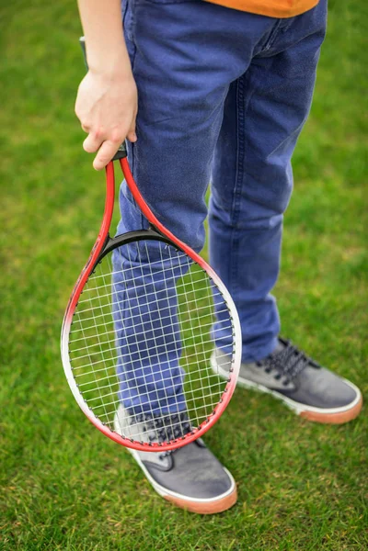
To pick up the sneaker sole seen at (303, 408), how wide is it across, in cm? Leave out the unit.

9.0

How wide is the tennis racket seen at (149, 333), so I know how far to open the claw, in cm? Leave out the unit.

25.9

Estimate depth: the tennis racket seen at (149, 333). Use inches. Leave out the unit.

49.2

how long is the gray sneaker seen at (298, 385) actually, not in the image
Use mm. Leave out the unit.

258

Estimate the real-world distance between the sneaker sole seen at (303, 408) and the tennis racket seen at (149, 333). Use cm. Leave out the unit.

34.1

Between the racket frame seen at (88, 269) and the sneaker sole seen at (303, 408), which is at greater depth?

sneaker sole

